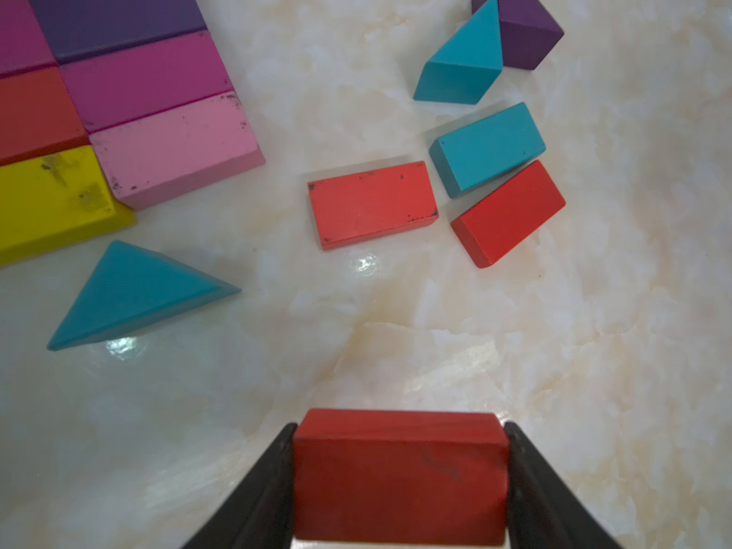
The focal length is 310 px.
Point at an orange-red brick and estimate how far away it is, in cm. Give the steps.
Position in the image: (371, 204)
Edge pixels: (315, 216), (432, 189)
Size in pixels = sqrt((432 - 315)^2 + (216 - 189)^2) = 120 px
Actual size ≈ 5.9 cm
Distance = focal length * actual size / size in pixels = 310 * 5.9 / 120 = 15.2 cm
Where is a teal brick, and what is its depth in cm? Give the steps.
Position in the image: (487, 146)
Edge pixels: (438, 172), (535, 125)
Size in pixels = sqrt((535 - 438)^2 + (172 - 125)^2) = 108 px
Actual size ≈ 6.3 cm
Distance = focal length * actual size / size in pixels = 310 * 6.3 / 108 = 18.1 cm
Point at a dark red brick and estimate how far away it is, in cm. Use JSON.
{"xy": [399, 476], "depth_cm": 7.9}
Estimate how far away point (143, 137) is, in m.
0.130
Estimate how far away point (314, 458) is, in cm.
7.9
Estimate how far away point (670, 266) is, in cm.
20.8
